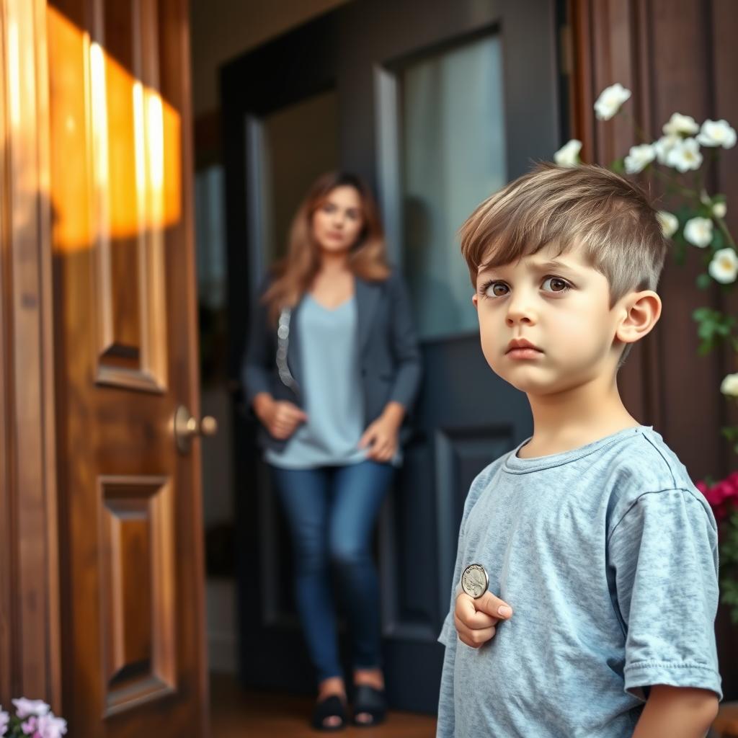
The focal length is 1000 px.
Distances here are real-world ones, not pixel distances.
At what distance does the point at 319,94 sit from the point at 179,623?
1.72 meters

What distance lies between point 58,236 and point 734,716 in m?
1.59

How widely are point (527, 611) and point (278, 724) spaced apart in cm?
204

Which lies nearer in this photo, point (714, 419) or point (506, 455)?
point (506, 455)

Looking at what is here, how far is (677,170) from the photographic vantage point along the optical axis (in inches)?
87.7

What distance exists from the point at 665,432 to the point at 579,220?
4.55ft

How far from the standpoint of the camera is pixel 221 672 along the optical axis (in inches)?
146

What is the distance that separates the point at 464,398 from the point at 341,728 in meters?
0.95

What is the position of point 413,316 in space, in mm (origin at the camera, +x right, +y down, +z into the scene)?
(133, -157, 2998)

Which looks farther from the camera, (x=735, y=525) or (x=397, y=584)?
(x=397, y=584)

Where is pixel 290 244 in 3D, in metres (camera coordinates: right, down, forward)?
(-0.25, -0.40, 3.17)

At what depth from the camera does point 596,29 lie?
2344mm

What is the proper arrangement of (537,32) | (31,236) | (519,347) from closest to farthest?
(519,347) < (31,236) < (537,32)

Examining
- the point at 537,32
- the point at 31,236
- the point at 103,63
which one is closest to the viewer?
the point at 31,236

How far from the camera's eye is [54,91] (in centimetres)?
193

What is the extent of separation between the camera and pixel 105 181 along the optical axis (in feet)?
6.90

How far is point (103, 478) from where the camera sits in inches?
79.5

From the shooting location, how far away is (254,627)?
3.33 meters

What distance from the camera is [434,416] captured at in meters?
2.84

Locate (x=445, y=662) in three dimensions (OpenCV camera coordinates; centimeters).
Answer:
(9, 33, 112)

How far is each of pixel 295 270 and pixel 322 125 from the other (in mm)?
608

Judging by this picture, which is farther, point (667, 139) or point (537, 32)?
point (537, 32)

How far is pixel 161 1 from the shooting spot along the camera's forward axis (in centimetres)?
239
